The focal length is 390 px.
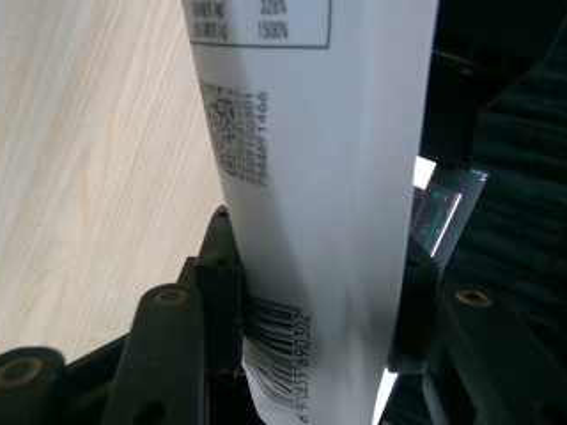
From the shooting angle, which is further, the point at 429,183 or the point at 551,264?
the point at 551,264

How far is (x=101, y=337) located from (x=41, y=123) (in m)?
0.215

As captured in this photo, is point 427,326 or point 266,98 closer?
point 266,98

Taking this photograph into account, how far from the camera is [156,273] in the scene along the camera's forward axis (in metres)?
0.385

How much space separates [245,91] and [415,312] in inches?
2.21

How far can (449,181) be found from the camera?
5.350 ft

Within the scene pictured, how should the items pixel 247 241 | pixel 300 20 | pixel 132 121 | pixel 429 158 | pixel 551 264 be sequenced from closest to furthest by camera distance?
pixel 300 20 → pixel 247 241 → pixel 132 121 → pixel 429 158 → pixel 551 264

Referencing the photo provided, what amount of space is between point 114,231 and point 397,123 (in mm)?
267

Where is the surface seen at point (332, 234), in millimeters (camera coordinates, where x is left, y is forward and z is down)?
(-9, 70, 4)

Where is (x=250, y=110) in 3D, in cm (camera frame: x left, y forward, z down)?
(0.5, 6.1, -1.6)

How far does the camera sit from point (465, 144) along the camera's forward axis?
5.484 ft

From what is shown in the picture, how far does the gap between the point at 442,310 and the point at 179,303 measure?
0.156 feet

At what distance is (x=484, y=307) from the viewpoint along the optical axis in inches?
2.73

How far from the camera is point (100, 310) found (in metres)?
0.308

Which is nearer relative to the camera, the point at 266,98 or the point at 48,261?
the point at 266,98

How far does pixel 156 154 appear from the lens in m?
0.297

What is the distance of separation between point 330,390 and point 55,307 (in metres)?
0.236

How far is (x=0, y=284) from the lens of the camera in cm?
20.1

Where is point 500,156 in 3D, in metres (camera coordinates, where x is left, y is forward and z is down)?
(-1.062, 1.925, -0.274)

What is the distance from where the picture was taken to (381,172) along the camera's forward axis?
6.5cm

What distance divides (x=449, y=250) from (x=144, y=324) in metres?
1.781

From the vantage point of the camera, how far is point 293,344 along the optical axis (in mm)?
81

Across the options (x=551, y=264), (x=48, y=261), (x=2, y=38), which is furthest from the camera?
(x=551, y=264)
